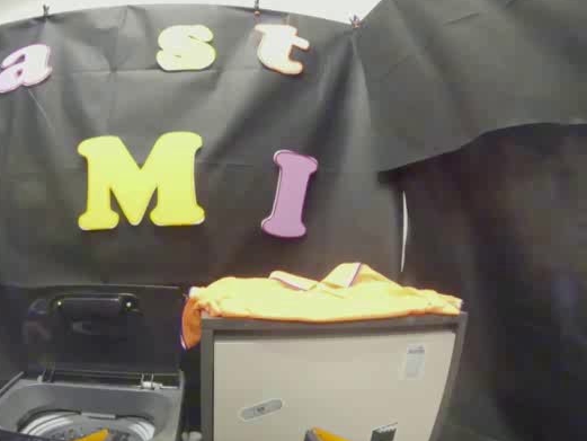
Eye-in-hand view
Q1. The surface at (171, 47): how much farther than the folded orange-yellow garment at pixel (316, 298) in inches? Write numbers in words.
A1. Nineteen inches.

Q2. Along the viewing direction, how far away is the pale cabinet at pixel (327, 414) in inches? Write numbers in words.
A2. Seventeen inches.

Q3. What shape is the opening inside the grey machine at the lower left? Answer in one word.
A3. Round

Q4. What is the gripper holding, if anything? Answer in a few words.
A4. Nothing

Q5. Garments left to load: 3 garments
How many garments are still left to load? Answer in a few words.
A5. 3 garments

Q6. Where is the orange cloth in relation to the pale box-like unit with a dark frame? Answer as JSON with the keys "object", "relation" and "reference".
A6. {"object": "orange cloth", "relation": "on", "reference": "pale box-like unit"}

